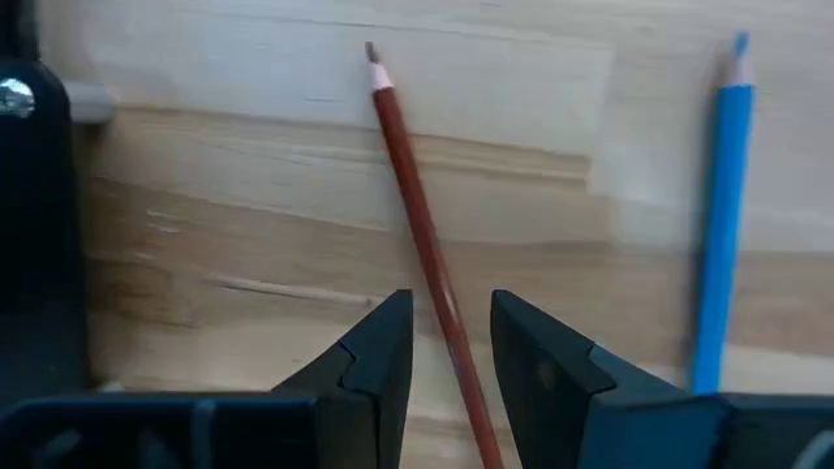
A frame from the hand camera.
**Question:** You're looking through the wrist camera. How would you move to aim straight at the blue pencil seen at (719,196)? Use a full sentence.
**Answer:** The sideways and vertical offset from the gripper's axis to the blue pencil seen at (719,196) is 8.1 cm right and 2.4 cm up.

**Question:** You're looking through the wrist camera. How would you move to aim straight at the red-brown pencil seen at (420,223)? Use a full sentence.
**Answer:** The sideways and vertical offset from the gripper's axis to the red-brown pencil seen at (420,223) is 1.0 cm left and 1.3 cm up.

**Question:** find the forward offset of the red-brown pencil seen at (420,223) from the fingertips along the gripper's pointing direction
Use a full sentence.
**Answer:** Along the gripper's pointing direction, the red-brown pencil seen at (420,223) lies ahead of the fingertips by 3.4 cm.

